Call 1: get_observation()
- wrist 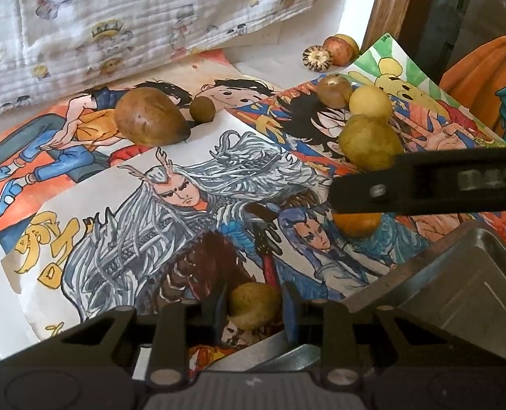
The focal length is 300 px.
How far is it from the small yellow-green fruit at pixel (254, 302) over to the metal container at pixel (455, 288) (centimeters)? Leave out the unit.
16.6
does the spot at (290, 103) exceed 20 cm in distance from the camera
yes
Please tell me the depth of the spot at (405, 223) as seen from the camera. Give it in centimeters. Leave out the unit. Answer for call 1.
23.9
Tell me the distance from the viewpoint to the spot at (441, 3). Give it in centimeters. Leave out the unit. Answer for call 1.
54.9
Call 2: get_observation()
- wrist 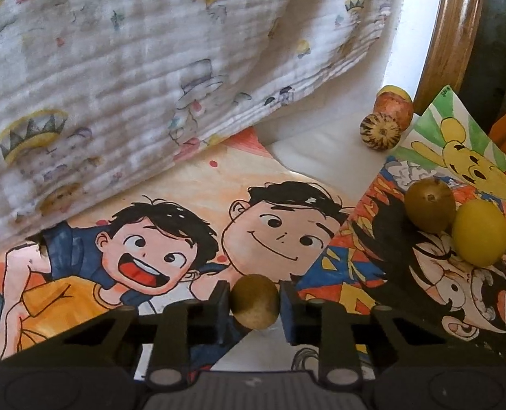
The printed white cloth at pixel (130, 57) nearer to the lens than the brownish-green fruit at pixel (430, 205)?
yes
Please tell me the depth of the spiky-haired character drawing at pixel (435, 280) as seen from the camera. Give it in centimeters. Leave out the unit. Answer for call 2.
19.4
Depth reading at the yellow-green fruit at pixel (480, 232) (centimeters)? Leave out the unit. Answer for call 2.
19.2
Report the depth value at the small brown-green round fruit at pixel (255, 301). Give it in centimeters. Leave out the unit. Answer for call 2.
13.4
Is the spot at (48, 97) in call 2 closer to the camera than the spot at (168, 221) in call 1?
yes
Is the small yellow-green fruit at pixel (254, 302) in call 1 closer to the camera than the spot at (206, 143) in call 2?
yes
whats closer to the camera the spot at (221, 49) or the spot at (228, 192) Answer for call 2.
spot at (221, 49)
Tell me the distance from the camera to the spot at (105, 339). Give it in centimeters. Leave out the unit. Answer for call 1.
7.1
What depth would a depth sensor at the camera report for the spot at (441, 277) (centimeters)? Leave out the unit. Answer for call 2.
19.7
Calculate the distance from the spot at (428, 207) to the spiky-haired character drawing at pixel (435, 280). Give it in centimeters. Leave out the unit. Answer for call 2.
6.3
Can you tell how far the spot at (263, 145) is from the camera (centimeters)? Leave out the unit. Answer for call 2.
30.7
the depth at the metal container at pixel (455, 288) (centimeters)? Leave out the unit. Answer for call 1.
19.0
